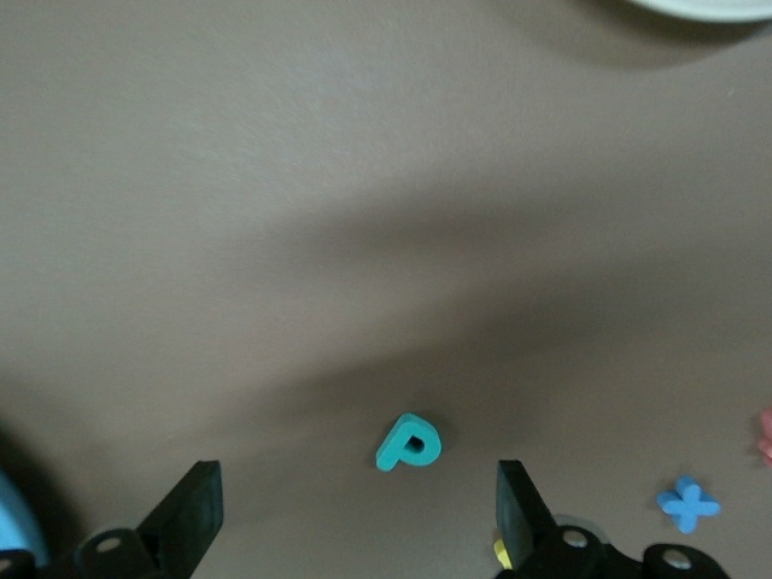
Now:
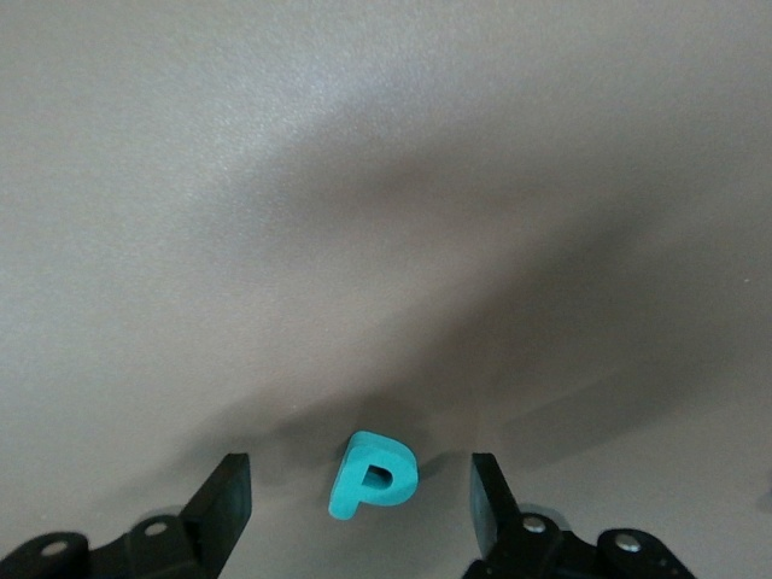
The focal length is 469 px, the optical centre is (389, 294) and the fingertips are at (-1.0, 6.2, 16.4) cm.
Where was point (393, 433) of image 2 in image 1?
[427, 417]
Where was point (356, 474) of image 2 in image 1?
[398, 442]
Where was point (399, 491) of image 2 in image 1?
[429, 455]
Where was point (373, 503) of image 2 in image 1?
[408, 462]
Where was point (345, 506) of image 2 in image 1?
[388, 462]
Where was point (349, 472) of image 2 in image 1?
[396, 438]
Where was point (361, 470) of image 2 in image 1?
[402, 439]
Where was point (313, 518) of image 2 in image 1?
[359, 468]
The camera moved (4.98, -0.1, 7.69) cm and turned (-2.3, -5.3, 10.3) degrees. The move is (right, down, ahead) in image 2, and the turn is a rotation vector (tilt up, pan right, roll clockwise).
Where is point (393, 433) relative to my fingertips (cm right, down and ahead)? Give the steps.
Same point in image 1: (427, 417)
Lens distortion: small
Without the rotation = (427, 417) rotated by (2.3, 5.3, -10.3) degrees = (490, 386)
Parallax in x = 490 − 393 = 97 px
Pixels from centre = 490 − 389 = 101 px
Depth = (focal length × move right − pixels from centre × move ahead) ÷ parallax = (469 × 4.98 − 101 × 7.69) ÷ 97 = (2335.62 − 776.69) ÷ 97 = 1558.93 ÷ 97 = 16.1 cm
Right of the camera = (x − centre x) × depth ÷ focal length = (393 − 389) × 16.1 ÷ 469 = 0.1 cm
Down from the camera = (y − centre y) × depth ÷ focal length = (433 − 294) × 16.1 ÷ 469 = 4.8 cm
Offset = (right, down, depth) − fingertips = (0.1, 4.8, 16.1) − (-1.0, 6.2, 16.4) = (1.1, -1.4, -0.3) cm
Between the fingers? maybe
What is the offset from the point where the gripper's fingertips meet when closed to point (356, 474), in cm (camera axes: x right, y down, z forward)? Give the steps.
Same point in image 1: (398, 442)
Lens distortion: small
Without the rotation = (398, 442) rotated by (2.3, 5.3, -10.3) degrees = (466, 415)
Parallax in x = 466 − 356 = 110 px
Pixels from centre = 466 − 389 = 77 px
Depth = (focal length × move right − pixels from centre × move ahead) ÷ parallax = (469 × 4.98 − 77 × 7.69) ÷ 110 = (2335.62 − 592.13) ÷ 110 = 1743.49 ÷ 110 = 15.8 cm
Right of the camera = (x − centre x) × depth ÷ focal length = (356 − 389) × 15.8 ÷ 469 = -1.1 cm
Down from the camera = (y − centre y) × depth ÷ focal length = (474 − 294) × 15.8 ÷ 469 = 6.1 cm
Offset = (right, down, depth) − fingertips = (-1.1, 6.1, 15.8) − (-1.0, 6.2, 16.4) = (-0.1, -0.1, -0.6) cm
Between the fingers? yes
